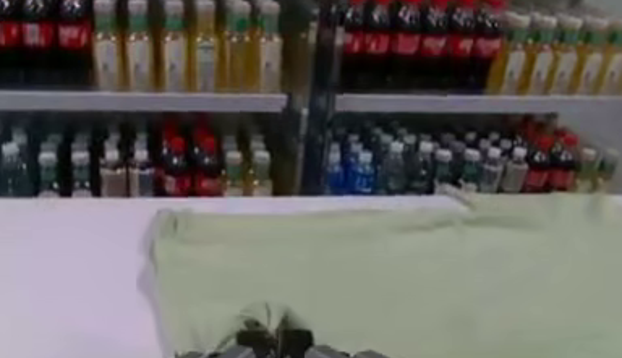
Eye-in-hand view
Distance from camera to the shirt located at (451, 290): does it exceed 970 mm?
No.
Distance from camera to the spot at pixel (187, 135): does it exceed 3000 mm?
No.
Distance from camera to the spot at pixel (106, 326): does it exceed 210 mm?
Yes.
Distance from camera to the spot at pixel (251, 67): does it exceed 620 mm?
Yes.
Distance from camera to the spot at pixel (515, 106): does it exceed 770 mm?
Yes.
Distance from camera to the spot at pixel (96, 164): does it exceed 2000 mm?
No.
